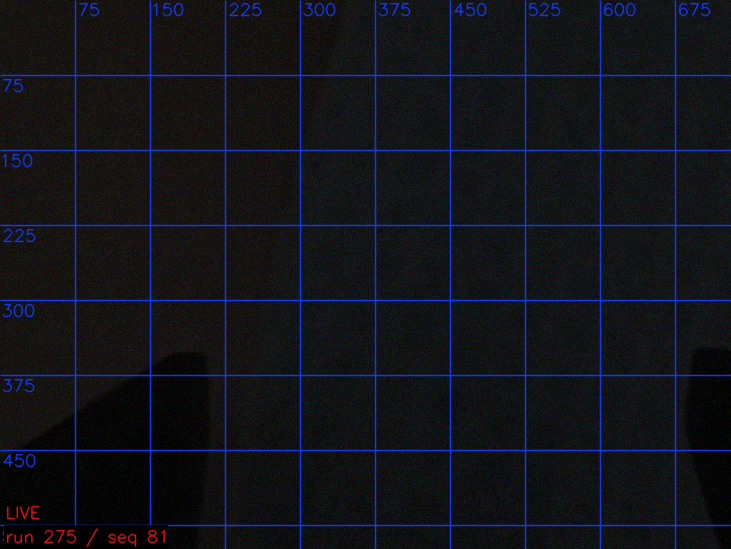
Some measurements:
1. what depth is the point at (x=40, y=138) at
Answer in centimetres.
~14.6 cm.
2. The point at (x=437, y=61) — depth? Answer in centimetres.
~13.6 cm.
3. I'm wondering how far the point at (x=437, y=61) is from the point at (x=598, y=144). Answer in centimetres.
~2.6 cm.
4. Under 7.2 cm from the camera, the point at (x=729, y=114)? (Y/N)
N.
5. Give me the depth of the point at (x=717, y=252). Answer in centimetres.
~13.5 cm.
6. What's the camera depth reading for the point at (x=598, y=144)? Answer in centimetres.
~13.6 cm.
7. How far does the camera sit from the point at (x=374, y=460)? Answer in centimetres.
~12.1 cm.
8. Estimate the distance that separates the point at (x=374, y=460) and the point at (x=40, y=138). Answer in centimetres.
~7.2 cm.
